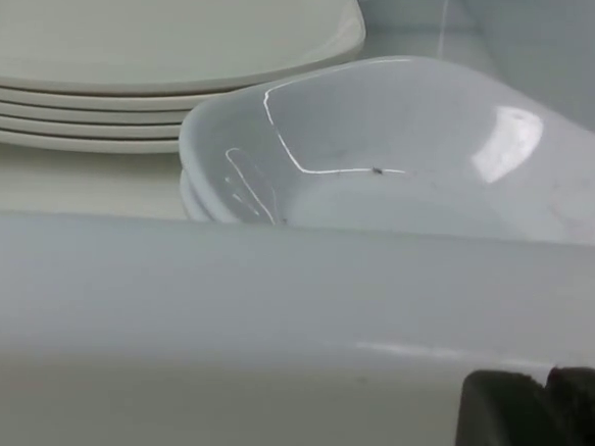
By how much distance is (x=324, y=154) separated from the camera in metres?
0.291

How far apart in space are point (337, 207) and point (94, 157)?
0.543ft

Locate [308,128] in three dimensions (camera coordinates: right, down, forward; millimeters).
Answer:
(3, -30, 293)

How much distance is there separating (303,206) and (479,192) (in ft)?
0.174

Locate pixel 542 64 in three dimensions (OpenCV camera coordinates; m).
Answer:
(0.112, -0.074, 0.447)

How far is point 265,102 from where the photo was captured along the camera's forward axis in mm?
288

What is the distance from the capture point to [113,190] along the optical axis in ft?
1.262

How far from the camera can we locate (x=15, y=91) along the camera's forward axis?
38.0 cm

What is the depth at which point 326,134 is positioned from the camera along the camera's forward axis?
0.965ft

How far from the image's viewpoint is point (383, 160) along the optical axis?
0.295m

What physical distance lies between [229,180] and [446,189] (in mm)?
70

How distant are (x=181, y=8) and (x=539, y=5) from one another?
0.568ft

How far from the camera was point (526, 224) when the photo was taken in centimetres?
27.0

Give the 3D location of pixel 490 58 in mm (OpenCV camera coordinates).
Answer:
(101, -87, 506)

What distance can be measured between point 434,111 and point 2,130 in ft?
0.626

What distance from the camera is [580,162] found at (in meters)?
0.275

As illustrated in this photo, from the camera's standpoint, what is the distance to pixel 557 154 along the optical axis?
281 mm

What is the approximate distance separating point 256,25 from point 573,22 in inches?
5.62
